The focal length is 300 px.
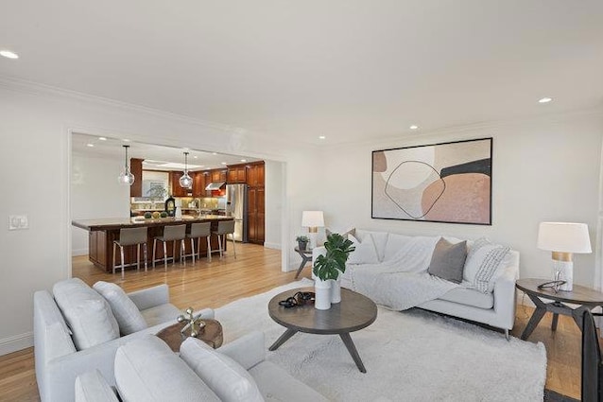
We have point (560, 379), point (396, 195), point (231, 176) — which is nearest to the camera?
point (560, 379)

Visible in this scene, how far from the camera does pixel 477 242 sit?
3.73 m

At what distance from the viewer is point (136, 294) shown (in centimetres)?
262

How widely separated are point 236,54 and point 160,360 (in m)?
2.04

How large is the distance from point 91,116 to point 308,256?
11.7 ft

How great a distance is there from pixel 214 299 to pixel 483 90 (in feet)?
13.1

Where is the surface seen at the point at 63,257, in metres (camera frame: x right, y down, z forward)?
(-2.46, 0.59, 3.06)

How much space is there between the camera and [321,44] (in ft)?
6.82

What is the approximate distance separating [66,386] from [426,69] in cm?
312

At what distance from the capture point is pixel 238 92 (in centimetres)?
301

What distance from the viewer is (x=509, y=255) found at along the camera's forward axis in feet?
11.3

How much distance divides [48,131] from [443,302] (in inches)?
178

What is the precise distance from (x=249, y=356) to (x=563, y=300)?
2.83 meters

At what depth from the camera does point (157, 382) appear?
3.32 ft

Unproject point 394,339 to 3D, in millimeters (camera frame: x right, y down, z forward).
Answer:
(917, 1359, 2914)

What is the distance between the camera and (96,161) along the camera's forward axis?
734cm

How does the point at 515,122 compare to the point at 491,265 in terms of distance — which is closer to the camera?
the point at 491,265

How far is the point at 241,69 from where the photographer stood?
2483 mm

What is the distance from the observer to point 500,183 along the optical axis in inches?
159

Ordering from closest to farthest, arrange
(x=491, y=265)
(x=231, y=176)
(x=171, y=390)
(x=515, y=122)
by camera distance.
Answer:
1. (x=171, y=390)
2. (x=491, y=265)
3. (x=515, y=122)
4. (x=231, y=176)

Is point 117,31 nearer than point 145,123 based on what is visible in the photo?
Yes

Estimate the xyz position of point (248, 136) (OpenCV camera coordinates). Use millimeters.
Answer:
(-856, -1031, 4741)

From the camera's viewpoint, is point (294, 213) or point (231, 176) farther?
point (231, 176)
